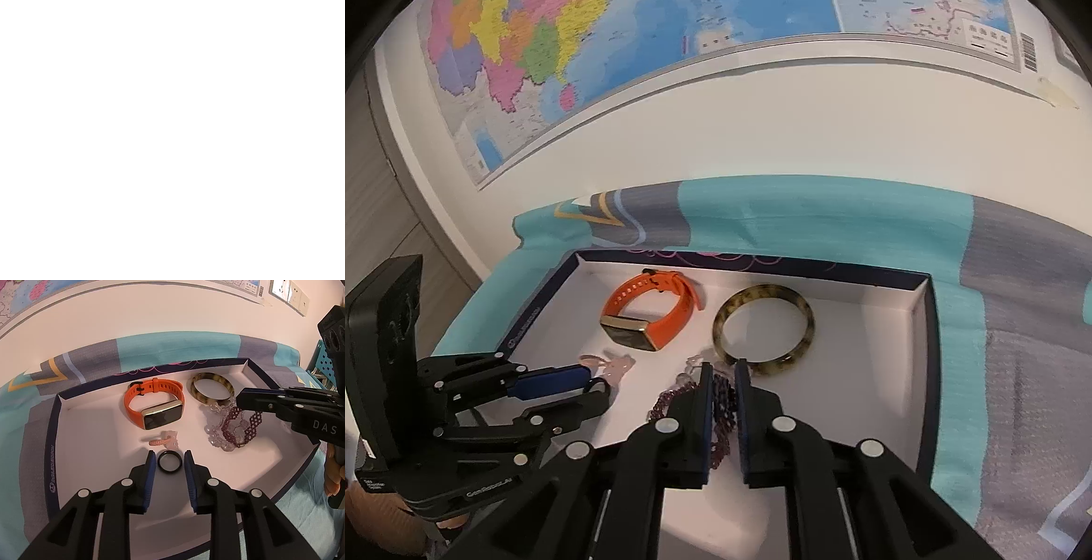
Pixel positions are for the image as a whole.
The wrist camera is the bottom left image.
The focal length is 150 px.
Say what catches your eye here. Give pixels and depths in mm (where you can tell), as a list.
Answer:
- blue perforated basket [321,360]
- black ring [170,462]
- tortoiseshell bangle [211,387]
- clear crystal bead bracelet [215,431]
- orange smartwatch [154,407]: 134 mm
- white tray [92,436]: 137 mm

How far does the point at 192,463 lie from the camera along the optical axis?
0.10 m

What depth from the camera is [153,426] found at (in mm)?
144

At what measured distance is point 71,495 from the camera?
9.4 centimetres

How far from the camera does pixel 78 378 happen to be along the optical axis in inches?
7.97

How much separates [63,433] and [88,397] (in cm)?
5.4

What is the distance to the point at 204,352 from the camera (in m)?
0.25

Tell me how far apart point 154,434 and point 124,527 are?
0.10 metres

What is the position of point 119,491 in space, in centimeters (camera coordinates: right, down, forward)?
(-2.9, 3.9, 6.8)

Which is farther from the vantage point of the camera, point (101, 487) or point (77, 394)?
point (77, 394)

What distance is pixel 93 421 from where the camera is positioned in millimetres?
147

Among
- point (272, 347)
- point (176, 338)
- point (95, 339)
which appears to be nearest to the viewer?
point (95, 339)

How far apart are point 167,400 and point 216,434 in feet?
0.23

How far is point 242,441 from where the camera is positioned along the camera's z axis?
0.14 metres

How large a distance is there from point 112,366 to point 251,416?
8.45 inches

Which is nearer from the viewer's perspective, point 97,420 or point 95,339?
point 97,420

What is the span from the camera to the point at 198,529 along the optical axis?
93 millimetres

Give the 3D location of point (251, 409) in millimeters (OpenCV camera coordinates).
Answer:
(78, -10, 128)
